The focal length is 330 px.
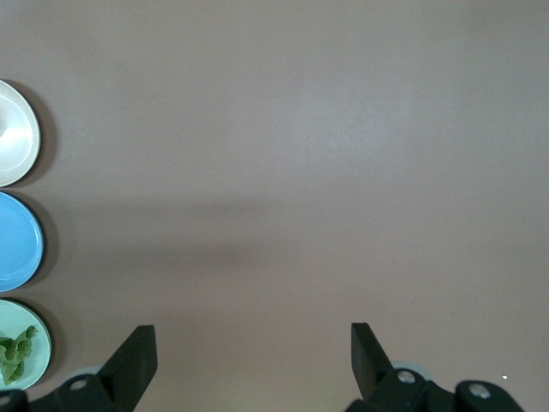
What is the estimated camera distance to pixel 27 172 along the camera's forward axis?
60.7cm

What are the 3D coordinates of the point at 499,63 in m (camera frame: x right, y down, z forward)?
(0.397, -0.256, 0.584)

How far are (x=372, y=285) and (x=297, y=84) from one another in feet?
1.33

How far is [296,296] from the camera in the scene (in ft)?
2.13

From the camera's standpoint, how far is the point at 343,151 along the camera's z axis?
0.61m

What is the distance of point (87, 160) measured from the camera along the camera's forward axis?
0.62 m

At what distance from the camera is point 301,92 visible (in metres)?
0.60

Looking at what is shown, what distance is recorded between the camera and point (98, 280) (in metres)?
0.65

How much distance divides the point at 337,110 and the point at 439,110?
185mm

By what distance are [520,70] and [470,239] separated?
315mm

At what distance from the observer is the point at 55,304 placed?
0.66 meters

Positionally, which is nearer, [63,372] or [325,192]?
[325,192]

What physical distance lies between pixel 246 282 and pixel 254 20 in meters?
0.48

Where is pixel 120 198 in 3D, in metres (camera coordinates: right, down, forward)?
(-0.296, -0.016, 0.627)

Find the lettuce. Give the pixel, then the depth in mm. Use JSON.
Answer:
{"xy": [13, 353], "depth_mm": 637}

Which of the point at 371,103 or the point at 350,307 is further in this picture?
the point at 350,307

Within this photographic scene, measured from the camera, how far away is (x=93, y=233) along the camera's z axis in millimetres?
637
